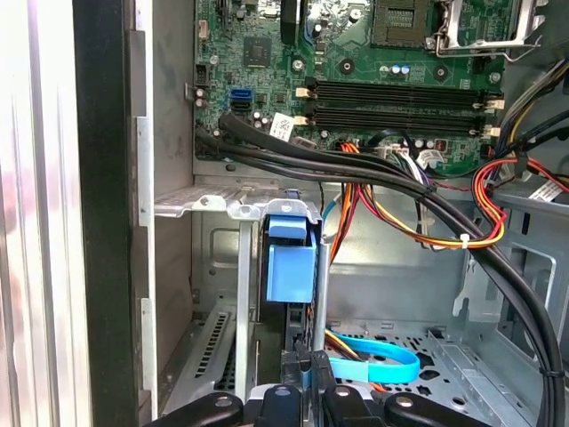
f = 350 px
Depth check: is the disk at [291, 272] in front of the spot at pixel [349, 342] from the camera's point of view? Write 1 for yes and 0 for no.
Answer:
1
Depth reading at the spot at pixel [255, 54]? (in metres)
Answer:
Roughly 0.275 m.
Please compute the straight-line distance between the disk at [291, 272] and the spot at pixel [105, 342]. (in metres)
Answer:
Roughly 0.085 m.
